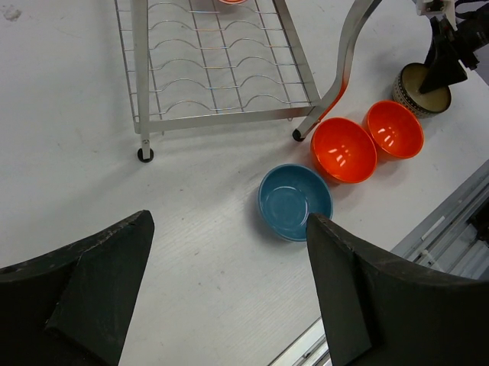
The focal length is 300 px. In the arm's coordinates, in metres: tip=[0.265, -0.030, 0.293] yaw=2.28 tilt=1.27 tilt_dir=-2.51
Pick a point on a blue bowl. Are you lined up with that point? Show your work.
Blue bowl: at (294, 200)
Spot straight below the gripper: (184, 271)
Offset right in the image ≈ 0.162 m
Offset up in the image ≈ 0.111 m
Image right, in the arm's axes = (cos(yaw), sin(yaw)) = (cos(2.28), sin(2.28)) = (-0.651, 0.759)
Image up, in the arm's axes = (-sin(yaw), cos(yaw)) = (-0.759, -0.651)
Move = offset right · image right + offset up · image up = 0.162 · (-0.651, 0.759) + 0.111 · (-0.759, -0.651) = (-0.190, 0.051) m
Target = tip + move = (0.265, -0.030) + (-0.190, 0.051) = (0.075, 0.021) m
Length of the move = √((-0.190)² + 0.051²) = 0.197 m
Lined up (within 0.02 m)? 0.197 ≥ 0.02, so no
